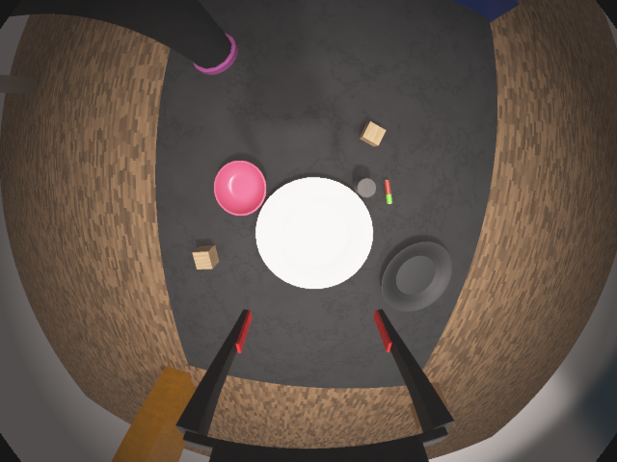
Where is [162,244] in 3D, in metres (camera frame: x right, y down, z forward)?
(-0.330, 0.032, 0.446)

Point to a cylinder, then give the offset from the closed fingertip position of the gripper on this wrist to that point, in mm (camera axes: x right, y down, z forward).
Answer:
(364,187), offset (87, -139, 181)

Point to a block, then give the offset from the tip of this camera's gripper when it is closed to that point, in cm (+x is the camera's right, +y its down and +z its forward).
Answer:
(372, 134), offset (10.1, -22.7, 16.8)

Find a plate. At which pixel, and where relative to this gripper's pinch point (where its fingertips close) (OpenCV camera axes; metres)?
(314, 233), offset (0.008, -0.064, 0.248)

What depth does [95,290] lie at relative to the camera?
1.26 meters

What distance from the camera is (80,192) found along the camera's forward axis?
1.02m

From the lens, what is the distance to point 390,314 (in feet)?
1.58

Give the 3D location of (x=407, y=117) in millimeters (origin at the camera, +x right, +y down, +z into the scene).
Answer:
(181, -207, 358)

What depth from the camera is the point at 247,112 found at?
36.4cm

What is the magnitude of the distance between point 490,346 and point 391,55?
6.949 ft

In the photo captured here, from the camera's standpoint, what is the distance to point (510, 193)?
960mm

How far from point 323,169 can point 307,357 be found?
1.491ft

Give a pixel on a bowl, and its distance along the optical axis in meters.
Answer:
(240,188), 0.402 meters

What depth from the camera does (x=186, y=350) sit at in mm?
546

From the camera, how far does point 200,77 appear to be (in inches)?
13.42

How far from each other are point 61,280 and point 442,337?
11.102 feet

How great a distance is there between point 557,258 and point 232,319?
231.1cm

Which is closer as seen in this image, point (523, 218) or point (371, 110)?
point (371, 110)

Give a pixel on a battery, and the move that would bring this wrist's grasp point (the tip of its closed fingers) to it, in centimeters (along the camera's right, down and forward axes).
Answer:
(388,192), offset (13.9, -13.8, 21.5)

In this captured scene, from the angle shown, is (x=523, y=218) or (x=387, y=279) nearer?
(x=387, y=279)

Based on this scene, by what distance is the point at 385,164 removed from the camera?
1.267 feet
